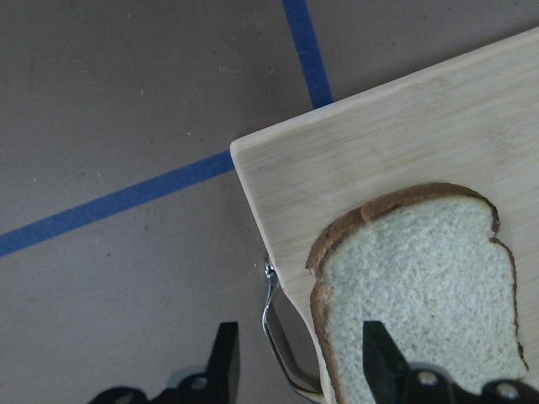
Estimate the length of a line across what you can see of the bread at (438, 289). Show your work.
Real size ≈ 10.3 cm
Endpoints: (311, 304), (514, 281)
Size in the image = √((514 - 311)² + (304 - 281)²) = 204 px
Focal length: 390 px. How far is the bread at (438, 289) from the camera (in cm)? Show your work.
Distance from the camera = focal length · real size / size in the image = 390 · 10.3 / 204 = 19.7 cm
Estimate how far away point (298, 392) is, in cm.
23.5
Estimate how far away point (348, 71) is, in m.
0.18
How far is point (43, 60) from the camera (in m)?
0.16
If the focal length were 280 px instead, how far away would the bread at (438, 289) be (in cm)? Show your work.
Distance from the camera = focal length · real size / size in the image = 280 · 10.3 / 204 = 14.1 cm
